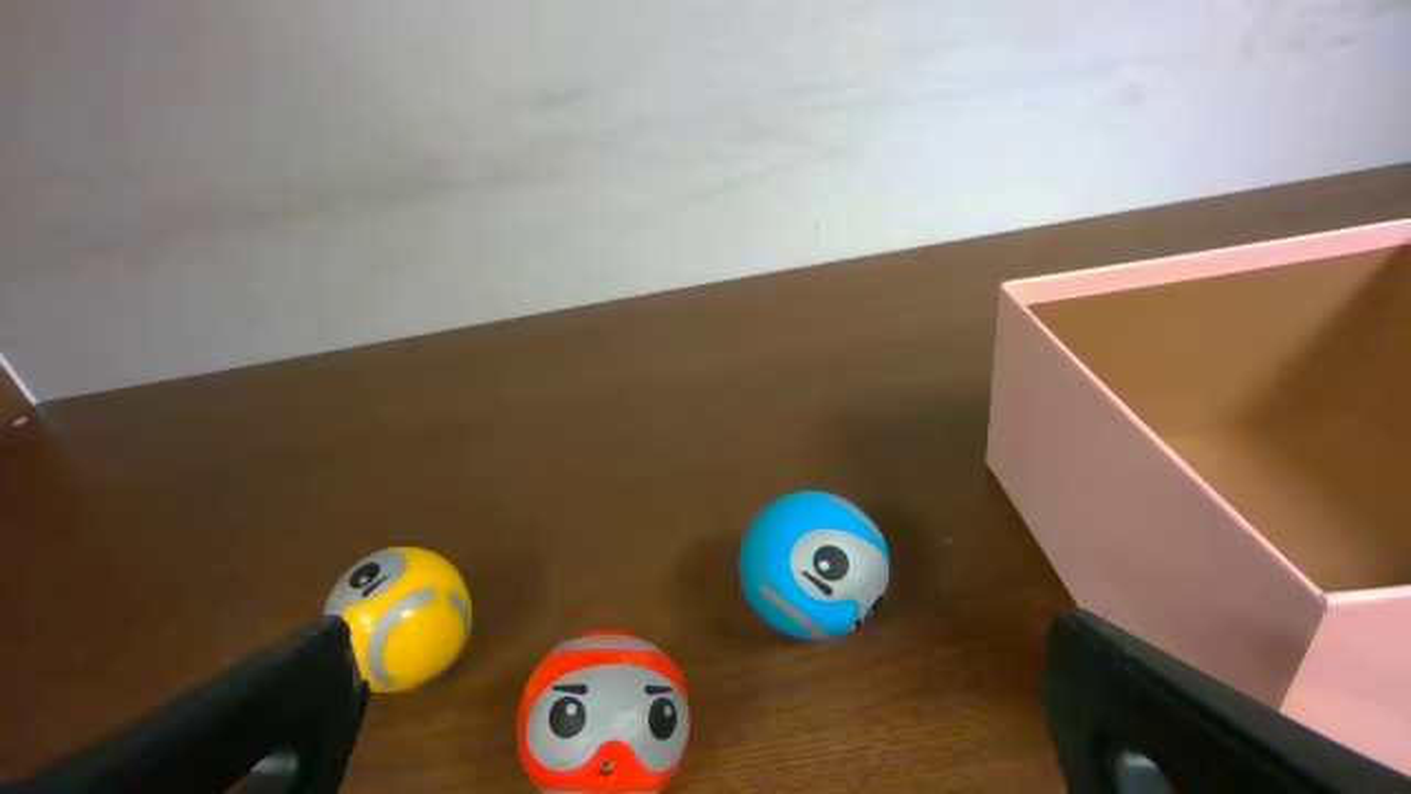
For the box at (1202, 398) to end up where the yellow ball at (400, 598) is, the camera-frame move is 0.366 metres left, 0.078 metres down and 0.077 metres back.
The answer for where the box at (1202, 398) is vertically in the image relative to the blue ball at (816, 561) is up.
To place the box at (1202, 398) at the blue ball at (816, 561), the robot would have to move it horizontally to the left in the image.
